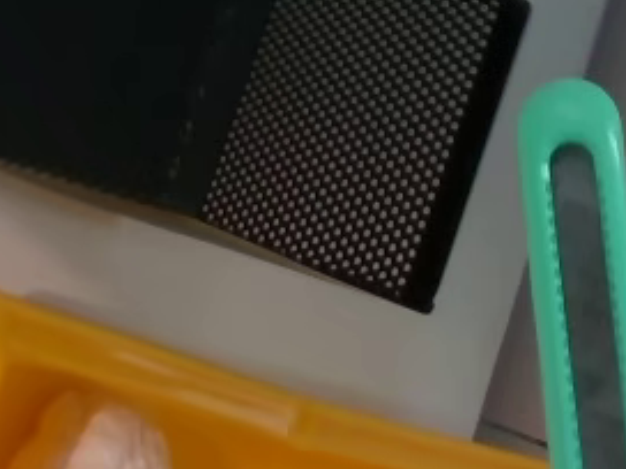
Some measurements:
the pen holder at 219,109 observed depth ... 24.8 centimetres
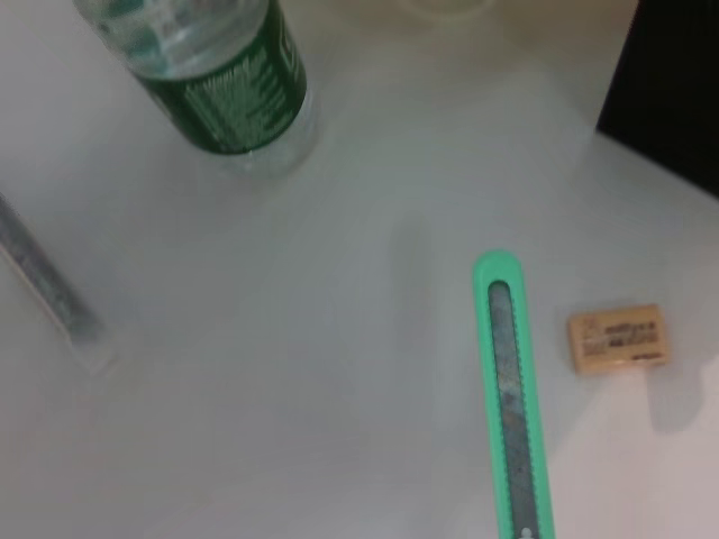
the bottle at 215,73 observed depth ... 22.9 centimetres
